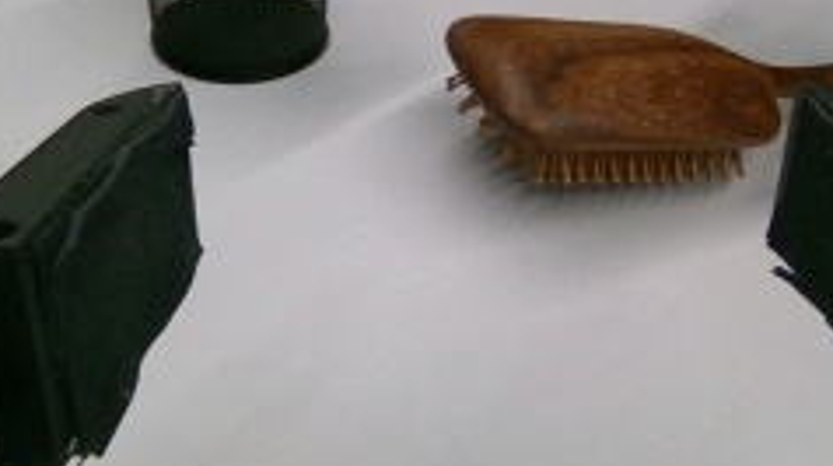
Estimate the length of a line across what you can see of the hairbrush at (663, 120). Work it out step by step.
True size ≈ 6.2 cm
Edge pixels: (660, 179), (668, 29)
Size in the image = √((668 - 660)² + (179 - 29)²) = 150 px
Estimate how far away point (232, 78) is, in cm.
33.6
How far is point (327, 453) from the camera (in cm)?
20.3
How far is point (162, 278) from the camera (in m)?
0.091
